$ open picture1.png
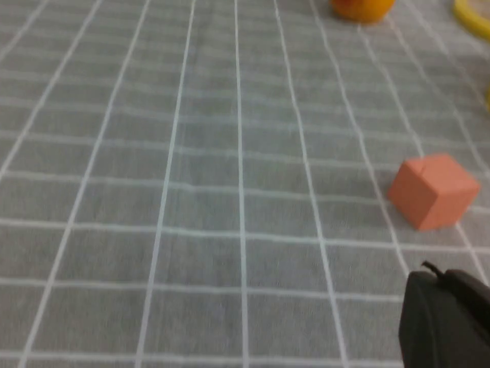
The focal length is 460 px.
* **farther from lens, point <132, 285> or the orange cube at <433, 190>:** the orange cube at <433, 190>
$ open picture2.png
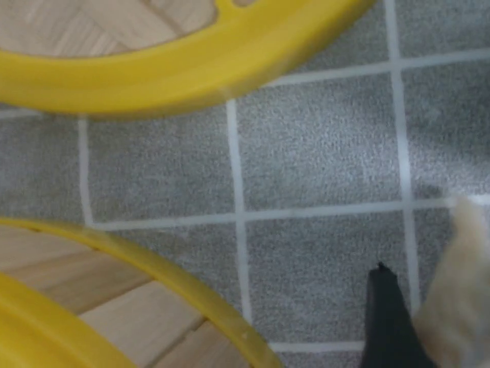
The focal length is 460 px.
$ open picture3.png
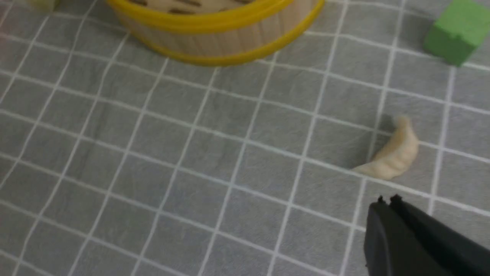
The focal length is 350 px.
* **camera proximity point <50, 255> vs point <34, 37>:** point <50, 255>
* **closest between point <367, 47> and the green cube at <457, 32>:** the green cube at <457, 32>
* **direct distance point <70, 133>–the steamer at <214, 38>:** 16.0 centimetres
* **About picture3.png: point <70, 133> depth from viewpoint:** 31.8 centimetres
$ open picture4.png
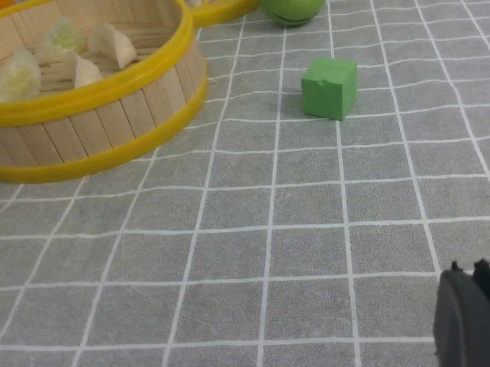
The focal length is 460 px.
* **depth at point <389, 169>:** 31.9 centimetres
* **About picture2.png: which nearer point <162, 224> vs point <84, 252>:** point <84, 252>
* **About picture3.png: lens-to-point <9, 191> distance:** 30.9 centimetres
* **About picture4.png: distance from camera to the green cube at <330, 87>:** 35.5 centimetres
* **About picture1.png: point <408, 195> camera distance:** 29.4 centimetres
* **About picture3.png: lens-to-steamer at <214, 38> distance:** 28.1 centimetres
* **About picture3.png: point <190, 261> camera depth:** 26.9 centimetres
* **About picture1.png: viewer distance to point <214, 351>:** 21.2 centimetres
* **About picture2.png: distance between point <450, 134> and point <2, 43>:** 12.8 centimetres
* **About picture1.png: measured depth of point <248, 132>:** 34.7 centimetres
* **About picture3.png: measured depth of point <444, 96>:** 28.4 centimetres
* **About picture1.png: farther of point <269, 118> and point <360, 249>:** point <269, 118>
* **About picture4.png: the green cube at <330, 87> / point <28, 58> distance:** 25.1 centimetres
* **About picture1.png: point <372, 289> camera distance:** 25.3 centimetres
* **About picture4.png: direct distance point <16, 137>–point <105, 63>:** 11.9 centimetres
